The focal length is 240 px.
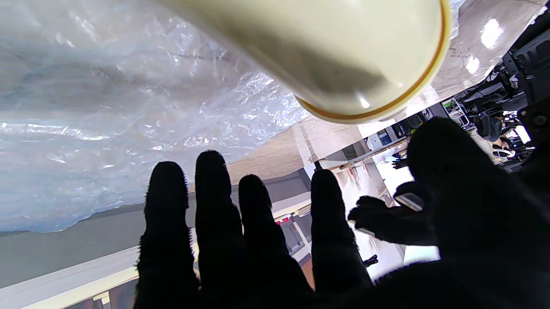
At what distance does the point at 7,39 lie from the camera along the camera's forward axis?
0.350ft

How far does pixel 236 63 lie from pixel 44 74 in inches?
4.58

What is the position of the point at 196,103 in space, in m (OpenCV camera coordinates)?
(-0.071, -0.046, 0.214)

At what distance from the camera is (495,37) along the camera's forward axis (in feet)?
1.131

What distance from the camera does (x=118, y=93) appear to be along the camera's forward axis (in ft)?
0.544

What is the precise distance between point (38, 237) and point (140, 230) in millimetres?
144

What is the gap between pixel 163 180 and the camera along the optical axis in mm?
110

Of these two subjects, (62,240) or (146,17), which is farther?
(62,240)

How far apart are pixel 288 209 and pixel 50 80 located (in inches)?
32.27

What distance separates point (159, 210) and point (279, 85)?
17.3 centimetres

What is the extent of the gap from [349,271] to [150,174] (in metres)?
0.321

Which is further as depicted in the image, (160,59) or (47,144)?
(47,144)

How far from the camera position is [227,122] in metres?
0.270

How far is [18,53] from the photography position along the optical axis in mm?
114

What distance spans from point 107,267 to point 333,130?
487 millimetres

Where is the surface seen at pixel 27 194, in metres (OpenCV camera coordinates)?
(-0.277, 0.045, 0.258)

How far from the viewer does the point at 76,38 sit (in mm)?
119

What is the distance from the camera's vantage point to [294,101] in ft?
0.943

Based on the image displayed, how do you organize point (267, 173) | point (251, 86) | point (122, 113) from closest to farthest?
point (122, 113) < point (251, 86) < point (267, 173)

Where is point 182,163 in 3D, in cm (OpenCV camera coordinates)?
(-13.3, 1.4, 34.2)

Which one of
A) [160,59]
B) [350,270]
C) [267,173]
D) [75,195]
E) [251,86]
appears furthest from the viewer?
[267,173]

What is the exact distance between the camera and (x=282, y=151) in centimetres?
52.6

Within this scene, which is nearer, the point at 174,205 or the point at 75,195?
the point at 174,205
